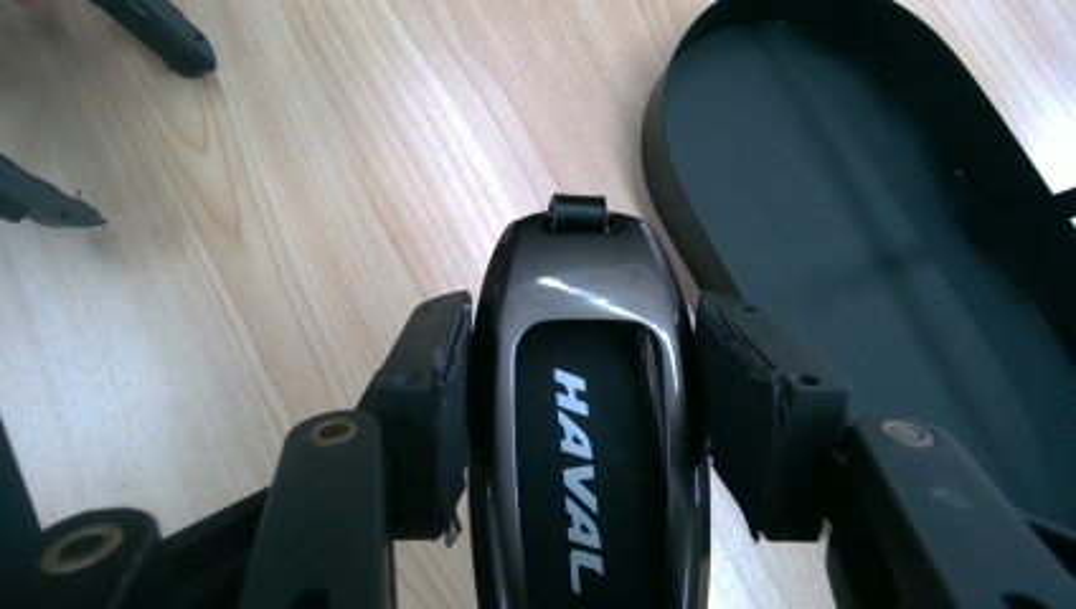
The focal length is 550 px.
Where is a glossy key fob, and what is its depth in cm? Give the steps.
Pixel: (587, 465)
Edges: (473, 402), (688, 402)
Size in pixels = 688 - 473 = 215 px
Physical size: about 3.4 cm
Depth = focal length * physical size / size in pixels = 550 * 3.4 / 215 = 8.7 cm
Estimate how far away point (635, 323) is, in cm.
8.8
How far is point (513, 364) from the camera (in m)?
0.087
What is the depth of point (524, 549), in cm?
8.2
